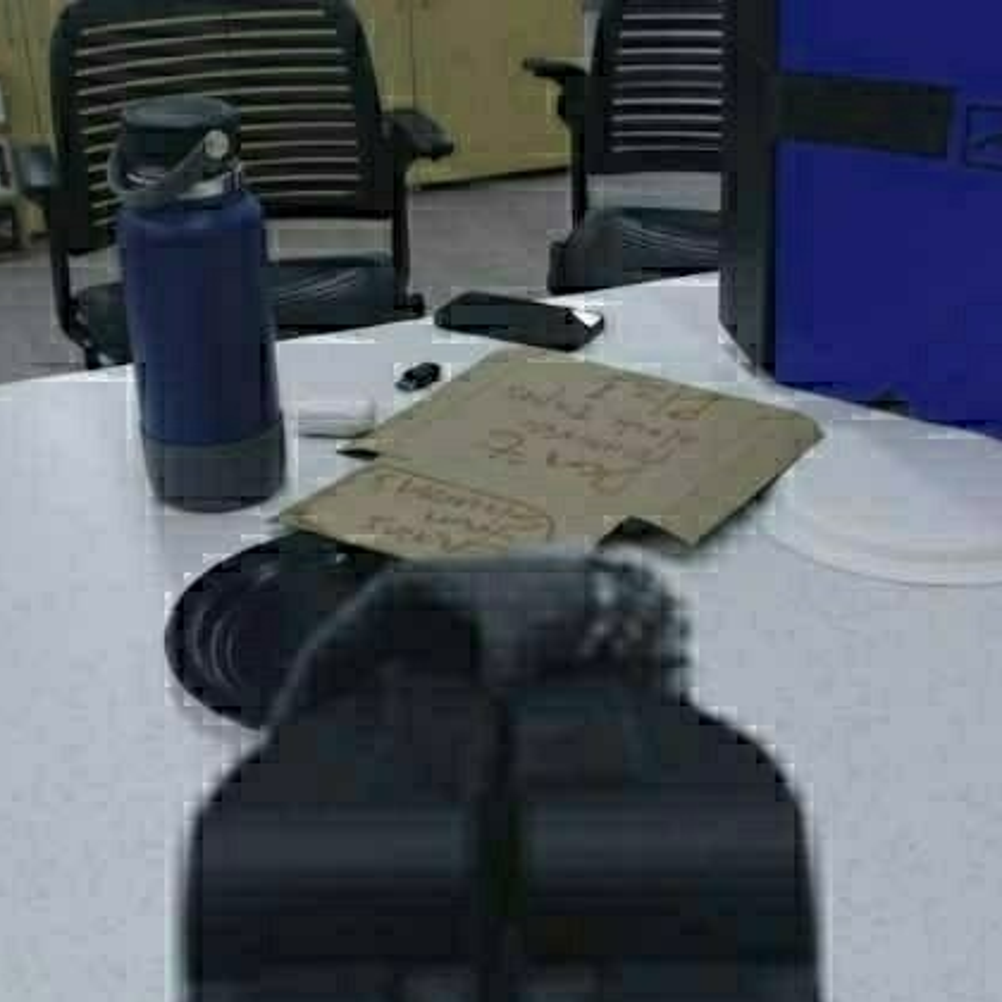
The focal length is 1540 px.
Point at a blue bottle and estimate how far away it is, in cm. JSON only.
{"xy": [187, 227], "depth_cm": 84.5}
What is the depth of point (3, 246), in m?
3.86
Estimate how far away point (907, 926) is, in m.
0.62
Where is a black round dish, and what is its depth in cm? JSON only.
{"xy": [246, 619], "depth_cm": 82.4}
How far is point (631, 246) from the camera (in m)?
2.28
